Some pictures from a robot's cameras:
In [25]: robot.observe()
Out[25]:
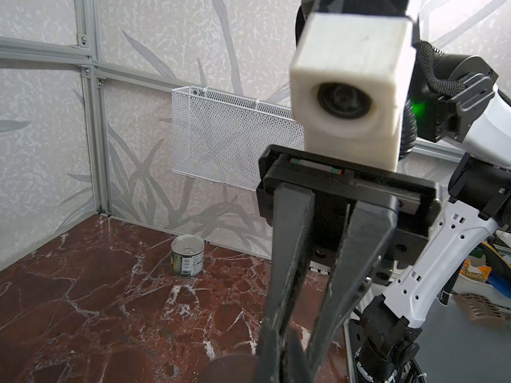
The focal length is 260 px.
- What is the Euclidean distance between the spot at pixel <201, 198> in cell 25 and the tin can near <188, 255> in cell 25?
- 0.227 meters
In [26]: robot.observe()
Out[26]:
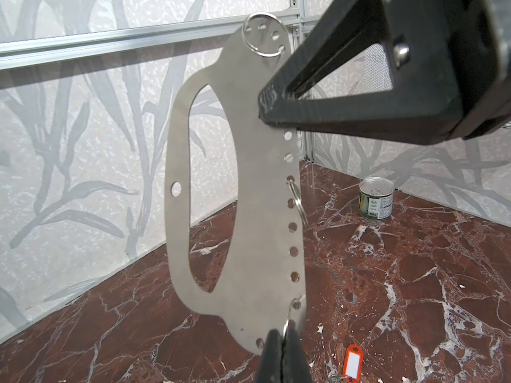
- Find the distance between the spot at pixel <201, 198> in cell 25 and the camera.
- 0.791 meters
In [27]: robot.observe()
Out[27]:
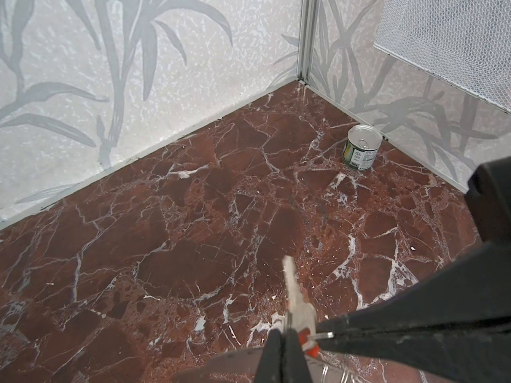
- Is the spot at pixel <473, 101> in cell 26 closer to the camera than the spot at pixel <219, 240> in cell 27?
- yes
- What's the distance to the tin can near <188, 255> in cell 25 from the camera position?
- 0.596 meters
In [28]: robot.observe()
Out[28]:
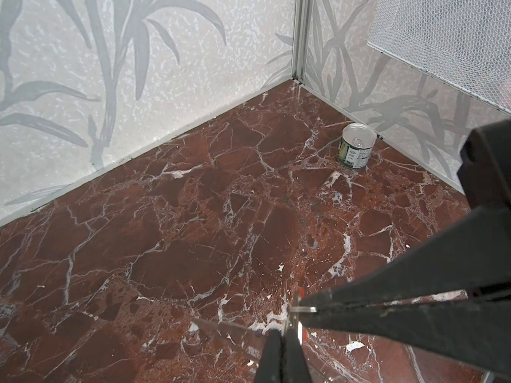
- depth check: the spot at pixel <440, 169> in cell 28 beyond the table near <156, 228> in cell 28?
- yes
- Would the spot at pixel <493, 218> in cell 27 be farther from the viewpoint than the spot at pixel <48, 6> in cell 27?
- no
